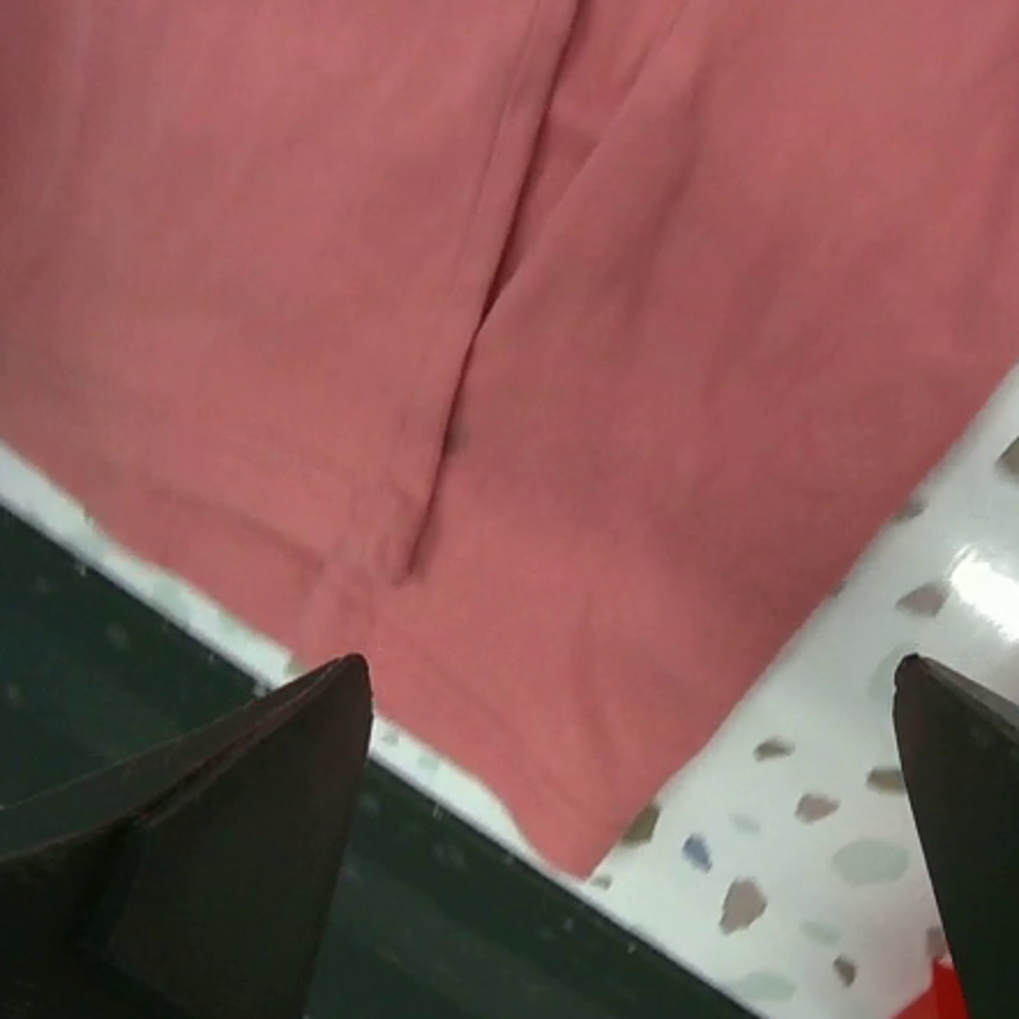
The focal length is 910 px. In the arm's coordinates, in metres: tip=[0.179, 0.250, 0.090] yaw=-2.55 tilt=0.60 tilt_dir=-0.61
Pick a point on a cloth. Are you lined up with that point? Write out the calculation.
Cloth: pixel (515, 344)
Where the gripper would land if lowered vertically: (711, 540)
Error right in the picture: about -0.048 m
Error up in the picture: about 0.045 m
Picture right, in the arm's axes = (cos(yaw), sin(yaw)) = (cos(-2.55), sin(-2.55)) = (-0.830, -0.558)
Picture up, in the arm's axes = (-sin(yaw), cos(yaw)) = (0.558, -0.830)
Move = error right * picture right + error up * picture up = -0.048 * (-0.830, -0.558) + 0.045 * (0.558, -0.830) = (0.065, -0.011) m
New position = tip + move = (0.179, 0.250) + (0.065, -0.011) = (0.244, 0.239) m
Distance to move = sqrt(0.065^2 + (-0.011)^2) = 0.066 m
Lined up (within 0.02 m)? 0.066 >= 0.02, so no
